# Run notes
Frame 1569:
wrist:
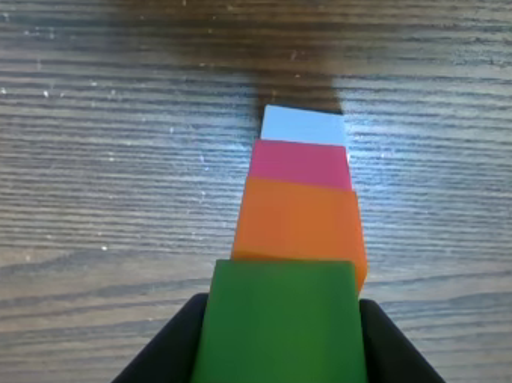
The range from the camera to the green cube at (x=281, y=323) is 3.2 inches.
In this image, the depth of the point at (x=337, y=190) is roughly 4.4 inches.
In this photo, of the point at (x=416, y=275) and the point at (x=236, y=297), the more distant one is the point at (x=416, y=275).
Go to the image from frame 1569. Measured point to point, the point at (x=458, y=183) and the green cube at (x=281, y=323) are 4.4 inches apart.
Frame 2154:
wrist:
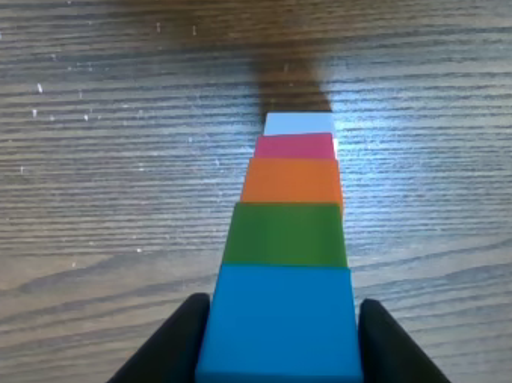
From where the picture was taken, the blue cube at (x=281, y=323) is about 3.2 inches away.
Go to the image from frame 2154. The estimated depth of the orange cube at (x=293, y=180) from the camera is 4.9 inches.
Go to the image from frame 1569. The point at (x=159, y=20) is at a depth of 5.7 inches.
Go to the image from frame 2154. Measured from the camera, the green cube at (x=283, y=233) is 4.0 inches away.
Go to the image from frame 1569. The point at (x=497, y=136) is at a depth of 6.2 inches.
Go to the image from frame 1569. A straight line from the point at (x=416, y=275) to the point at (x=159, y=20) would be 5.2 inches long.
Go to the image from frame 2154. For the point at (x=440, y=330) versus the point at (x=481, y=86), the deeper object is the point at (x=440, y=330).
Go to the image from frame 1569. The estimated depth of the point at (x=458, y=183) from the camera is 6.6 inches.
